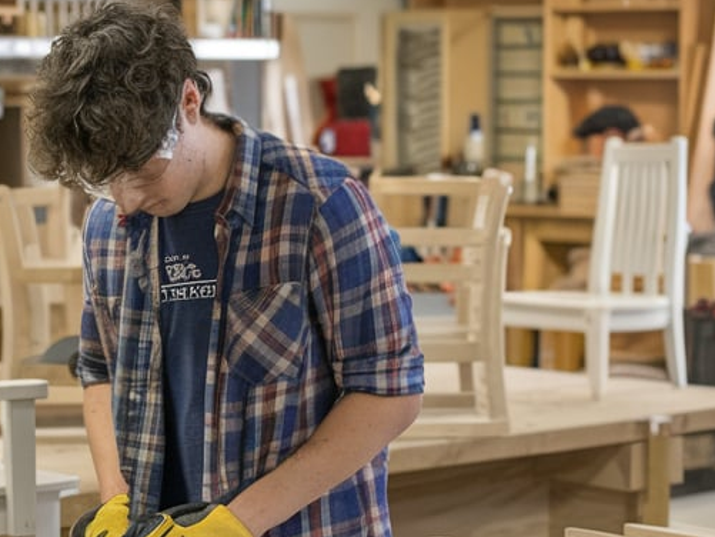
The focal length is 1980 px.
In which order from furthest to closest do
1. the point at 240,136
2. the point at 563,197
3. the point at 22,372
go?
the point at 563,197 → the point at 22,372 → the point at 240,136

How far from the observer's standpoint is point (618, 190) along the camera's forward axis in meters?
6.29

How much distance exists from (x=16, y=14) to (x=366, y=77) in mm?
2541

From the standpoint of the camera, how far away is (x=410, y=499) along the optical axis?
5.05 m

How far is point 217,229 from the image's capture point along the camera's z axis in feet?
8.34

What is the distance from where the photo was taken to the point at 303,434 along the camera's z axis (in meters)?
2.58

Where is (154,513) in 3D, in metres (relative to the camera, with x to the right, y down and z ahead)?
(-0.24, 0.29, 2.35)

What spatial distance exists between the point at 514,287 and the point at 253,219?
876 cm

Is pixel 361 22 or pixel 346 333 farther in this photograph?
pixel 361 22

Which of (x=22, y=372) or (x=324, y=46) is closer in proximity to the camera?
(x=22, y=372)

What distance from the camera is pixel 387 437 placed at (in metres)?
2.55

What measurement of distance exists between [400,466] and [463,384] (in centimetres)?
50

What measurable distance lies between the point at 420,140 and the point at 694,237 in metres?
2.76

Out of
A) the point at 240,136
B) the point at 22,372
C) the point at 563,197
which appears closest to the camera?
the point at 240,136

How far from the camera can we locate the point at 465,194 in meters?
5.14

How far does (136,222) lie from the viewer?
261cm

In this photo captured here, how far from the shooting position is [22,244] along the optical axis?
485 centimetres

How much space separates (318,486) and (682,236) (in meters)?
3.77

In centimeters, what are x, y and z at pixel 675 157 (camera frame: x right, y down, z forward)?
(96, -34, 612)

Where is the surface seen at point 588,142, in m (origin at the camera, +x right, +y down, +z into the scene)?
(1.30, -0.71, 11.37)

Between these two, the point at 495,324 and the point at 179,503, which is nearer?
the point at 179,503

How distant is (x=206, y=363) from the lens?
2.57m

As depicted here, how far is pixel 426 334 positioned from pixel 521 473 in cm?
58
